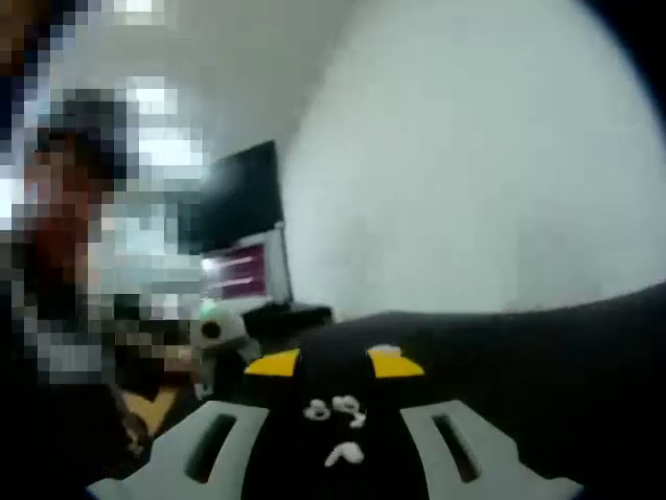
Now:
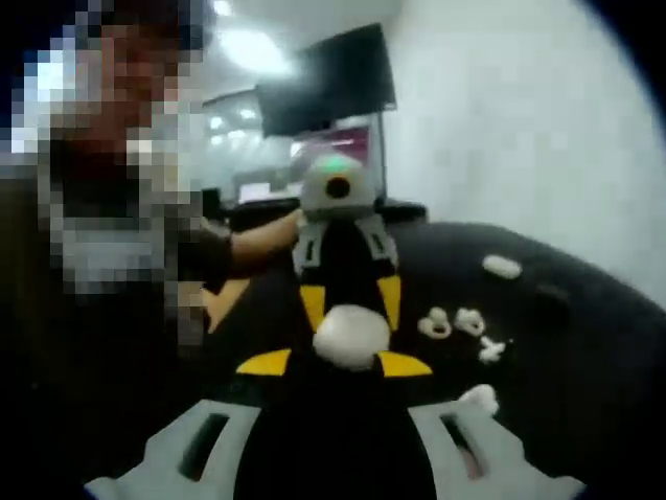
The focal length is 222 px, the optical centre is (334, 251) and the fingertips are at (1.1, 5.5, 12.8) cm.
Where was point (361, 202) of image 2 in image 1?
[233, 338]
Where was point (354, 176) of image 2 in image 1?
[225, 318]
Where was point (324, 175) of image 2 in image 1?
[201, 318]
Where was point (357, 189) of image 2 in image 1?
[227, 330]
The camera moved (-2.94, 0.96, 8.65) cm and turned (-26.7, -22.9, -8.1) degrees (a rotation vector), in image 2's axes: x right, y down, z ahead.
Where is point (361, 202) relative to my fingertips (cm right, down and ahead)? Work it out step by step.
Match in image 1: (233, 338)
Lens distortion: too large to triangulate
Estimated depth ≈ 22.3 cm
Right of the camera = (x - centre x) * depth / focal length = (361 - 334) * 22.3 / 222 = 2.7 cm
Down from the camera = (y - centre y) * depth / focal length = (202 - 251) * 22.3 / 222 = -4.9 cm
Offset = (right, down, depth) - fingertips = (2.7, -4.9, 22.3) - (1.1, 5.5, 12.8) = (1.6, -10.4, 9.5) cm
Between the fingers? no
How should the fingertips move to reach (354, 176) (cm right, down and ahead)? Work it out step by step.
Match in image 1: (225, 318)
Lens distortion: too large to triangulate
Estimated depth ≈ 20.3 cm
Right of the camera ≈ 2.0 cm
Down from the camera ≈ -7.2 cm
Offset = (right, down, depth) - fingertips = (2.0, -7.2, 20.3) - (1.1, 5.5, 12.8) = (0.9, -12.7, 7.5) cm
Between the fingers? no
